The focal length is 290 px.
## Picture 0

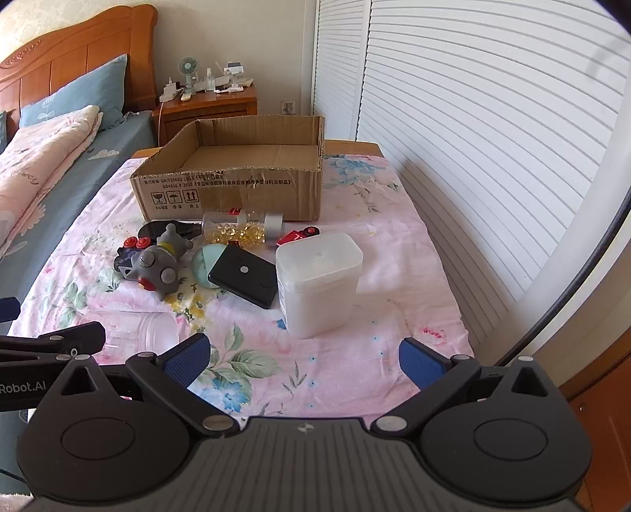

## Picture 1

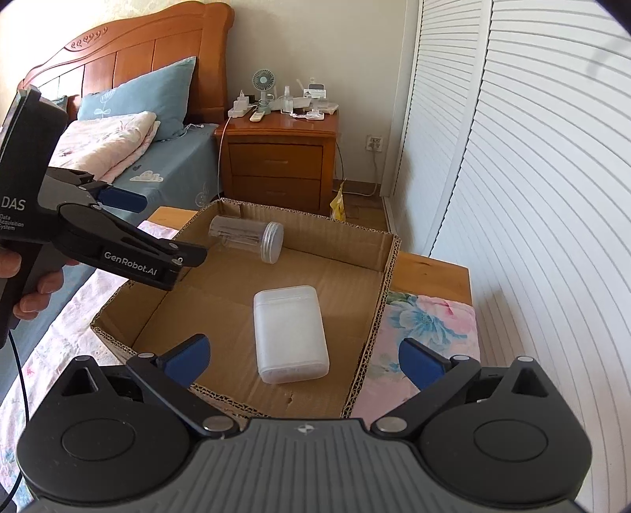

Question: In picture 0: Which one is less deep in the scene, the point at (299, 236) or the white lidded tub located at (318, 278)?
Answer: The white lidded tub located at (318, 278)

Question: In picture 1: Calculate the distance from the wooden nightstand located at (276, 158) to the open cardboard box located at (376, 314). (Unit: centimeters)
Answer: 98.6 cm

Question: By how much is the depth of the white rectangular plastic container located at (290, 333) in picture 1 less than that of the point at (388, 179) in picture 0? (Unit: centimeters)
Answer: 21.4 cm

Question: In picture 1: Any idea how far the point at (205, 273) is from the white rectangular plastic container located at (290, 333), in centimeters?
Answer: 17.2 cm

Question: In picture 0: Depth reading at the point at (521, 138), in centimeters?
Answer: 30.6 cm

